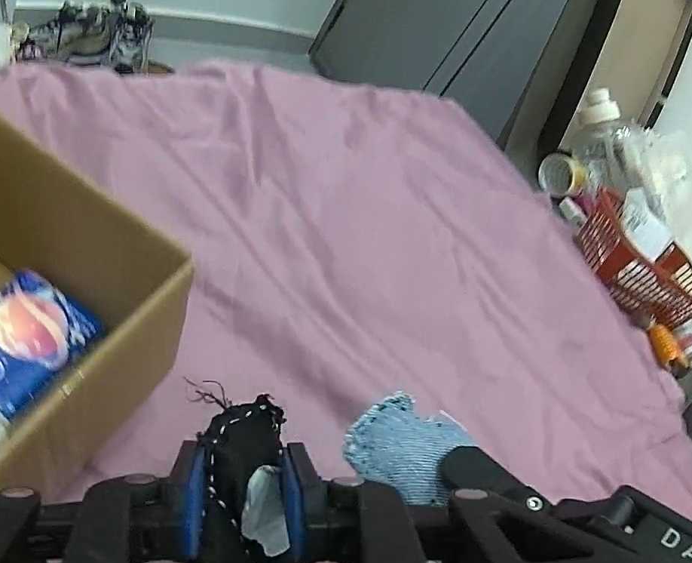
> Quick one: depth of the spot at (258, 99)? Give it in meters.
0.478
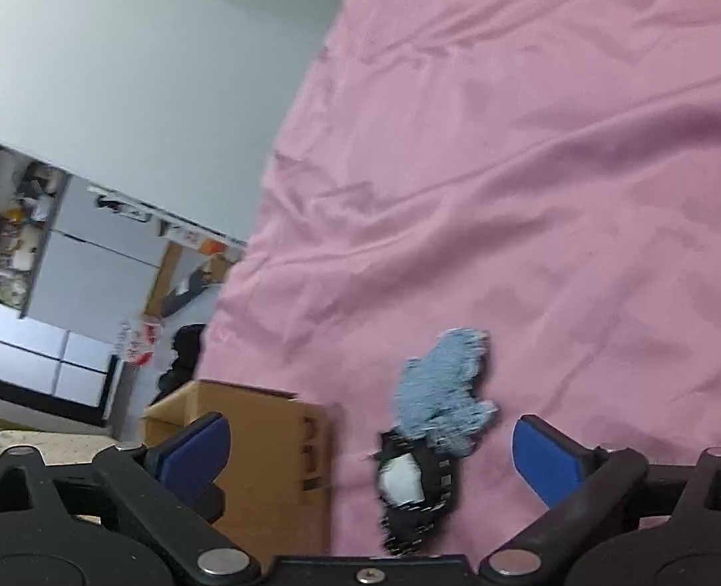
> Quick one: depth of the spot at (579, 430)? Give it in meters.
0.183
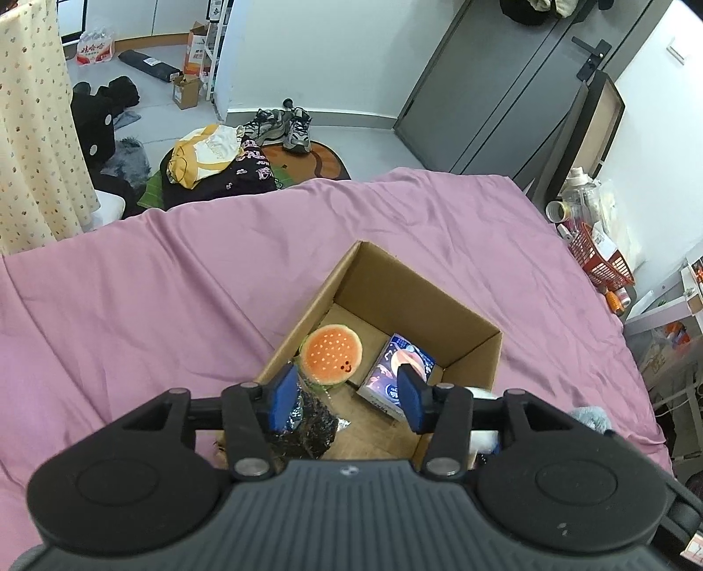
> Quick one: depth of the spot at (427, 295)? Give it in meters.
0.282
